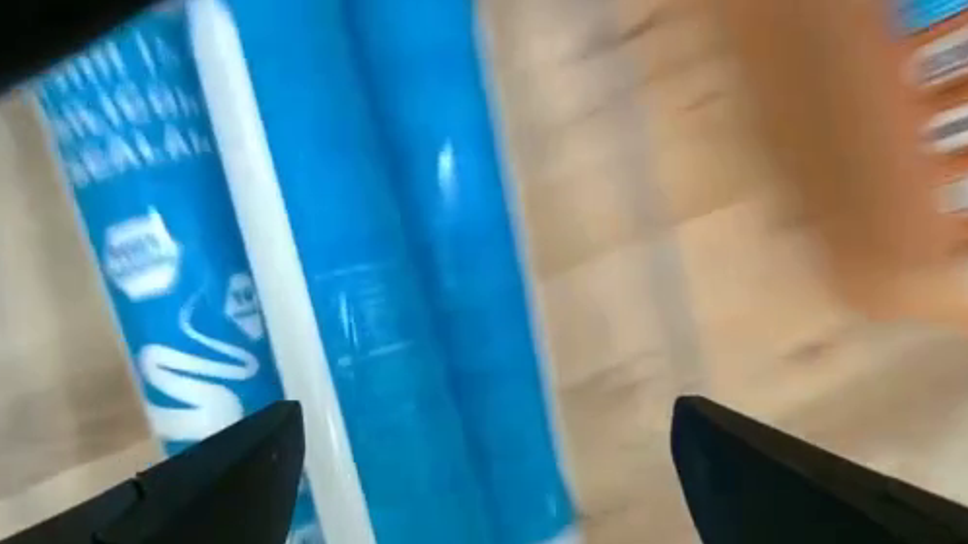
Q1. How much distance separates the camera from the blue tubes near <374, 298>? Use cm. No need to be exact. Digits only.
A1. 16

Q2. do i go right to grab the blue tubes near <374, 298>?
A2. Nope.

